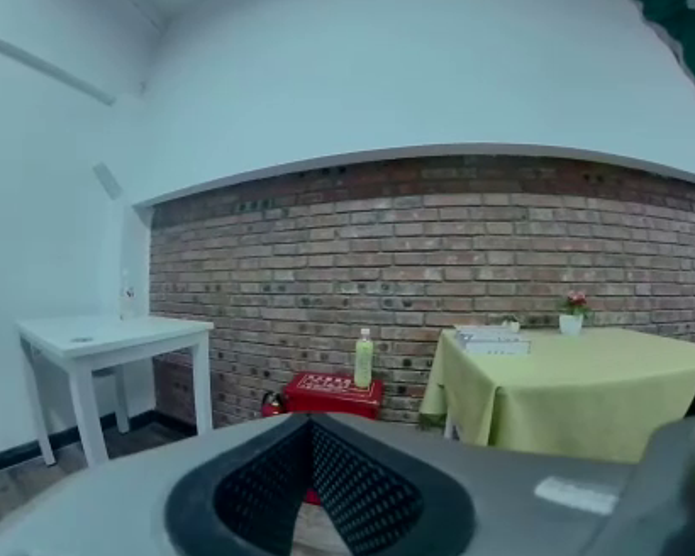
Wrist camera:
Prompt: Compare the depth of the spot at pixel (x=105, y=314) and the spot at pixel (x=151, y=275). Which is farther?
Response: the spot at pixel (x=151, y=275)

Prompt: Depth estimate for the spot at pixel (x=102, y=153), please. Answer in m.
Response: ~1.003 metres

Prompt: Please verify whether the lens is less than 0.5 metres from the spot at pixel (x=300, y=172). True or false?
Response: false

